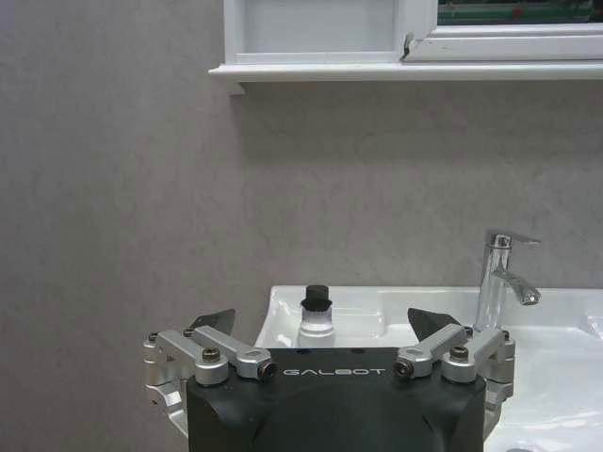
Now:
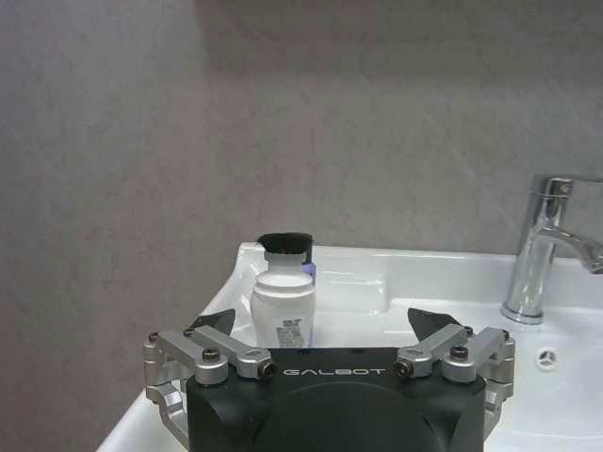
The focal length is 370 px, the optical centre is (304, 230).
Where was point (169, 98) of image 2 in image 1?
[214, 180]
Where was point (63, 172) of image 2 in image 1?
[134, 238]
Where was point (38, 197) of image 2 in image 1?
[114, 257]
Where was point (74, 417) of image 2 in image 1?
[141, 429]
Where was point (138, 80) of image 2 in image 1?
[190, 168]
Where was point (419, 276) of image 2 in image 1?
[409, 306]
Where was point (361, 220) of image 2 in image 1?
[362, 265]
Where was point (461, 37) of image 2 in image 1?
[429, 129]
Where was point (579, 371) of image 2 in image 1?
[527, 374]
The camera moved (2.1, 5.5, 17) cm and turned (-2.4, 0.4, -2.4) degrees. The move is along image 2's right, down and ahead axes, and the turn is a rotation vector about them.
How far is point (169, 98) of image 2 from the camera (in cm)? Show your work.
Same point in image 1: (214, 180)
Lens distortion: small
Without the rotation = (214, 180) rotated by (2.4, -0.4, 2.4) degrees = (213, 160)
Parallax in y = 160 - 98 = 62 px
Pixels from centre = 160 - 230 = -70 px
Depth = (focal length * move down - pixels from centre * move ahead) / parallax = (370 * 5.5 - (-70) * 17) / 62 = (2035 - (-1190)) / 62 = 3225 / 62 = 52.0 cm
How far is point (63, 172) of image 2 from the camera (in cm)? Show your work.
Same point in image 1: (134, 238)
Lens distortion: small
Without the rotation = (134, 238) rotated by (2.4, -0.4, 2.4) degrees = (131, 215)
Parallax in x = 131 - 63 = 68 px
Pixels from centre = 131 - 304 = -173 px
Depth = (focal length * move right - pixels from centre * move ahead) / parallax = (370 * 2.1 - (-173) * 17) / 68 = (777 - (-2941)) / 68 = 3718 / 68 = 54.7 cm
